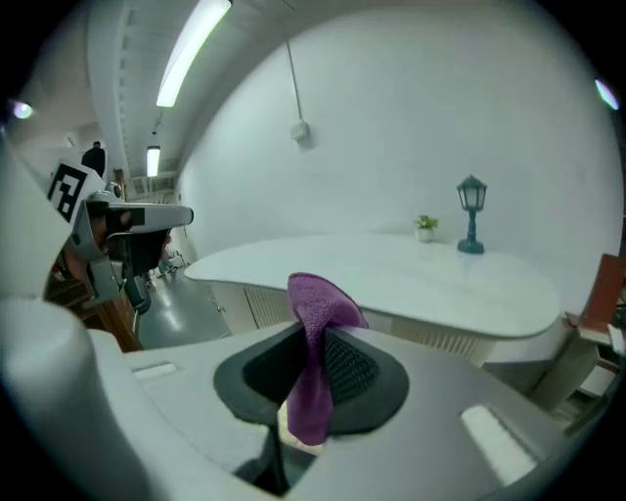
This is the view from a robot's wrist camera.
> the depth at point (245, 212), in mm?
Point (245, 212) sits about 1157 mm away.
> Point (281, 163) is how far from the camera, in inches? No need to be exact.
Somewhere near 32 in.
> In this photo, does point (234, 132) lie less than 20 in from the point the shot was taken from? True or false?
False
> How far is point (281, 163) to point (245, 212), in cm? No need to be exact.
Best guess: 56 cm.
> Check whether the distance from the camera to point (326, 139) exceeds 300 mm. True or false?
True
